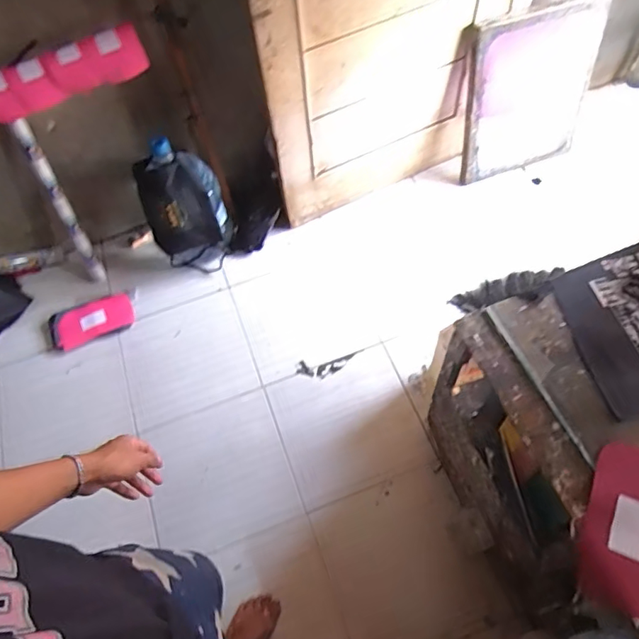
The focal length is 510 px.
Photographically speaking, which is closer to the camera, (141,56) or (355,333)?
(141,56)

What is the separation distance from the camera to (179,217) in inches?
60.91

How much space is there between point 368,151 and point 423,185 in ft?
1.027

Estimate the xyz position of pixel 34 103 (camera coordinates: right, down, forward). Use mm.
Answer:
(-691, -522, 1224)

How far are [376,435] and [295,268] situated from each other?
0.662m

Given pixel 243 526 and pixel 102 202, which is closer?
pixel 243 526

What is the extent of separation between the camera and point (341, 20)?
129.4cm

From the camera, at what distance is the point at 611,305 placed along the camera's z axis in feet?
2.998

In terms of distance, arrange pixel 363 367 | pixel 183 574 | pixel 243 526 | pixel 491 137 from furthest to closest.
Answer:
pixel 491 137 → pixel 363 367 → pixel 243 526 → pixel 183 574

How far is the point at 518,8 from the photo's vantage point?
1.465m

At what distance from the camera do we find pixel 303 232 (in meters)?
1.855

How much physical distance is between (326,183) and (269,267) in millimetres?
354

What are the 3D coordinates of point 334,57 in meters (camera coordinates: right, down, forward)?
(0.041, -0.708, 1.363)

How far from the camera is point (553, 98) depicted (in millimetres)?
1690

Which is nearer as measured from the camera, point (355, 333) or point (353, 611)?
point (353, 611)

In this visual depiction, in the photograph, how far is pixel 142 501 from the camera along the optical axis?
4.432 feet

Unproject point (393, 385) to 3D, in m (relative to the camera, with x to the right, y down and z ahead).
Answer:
(0.225, 0.199, 1.534)

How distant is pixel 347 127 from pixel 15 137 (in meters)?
0.942

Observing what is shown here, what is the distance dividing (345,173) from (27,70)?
0.964m

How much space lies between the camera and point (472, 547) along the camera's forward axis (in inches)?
47.43

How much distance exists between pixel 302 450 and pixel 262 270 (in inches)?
26.10

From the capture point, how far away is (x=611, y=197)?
6.766ft

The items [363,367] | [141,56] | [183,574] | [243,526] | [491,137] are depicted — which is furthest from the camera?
[491,137]
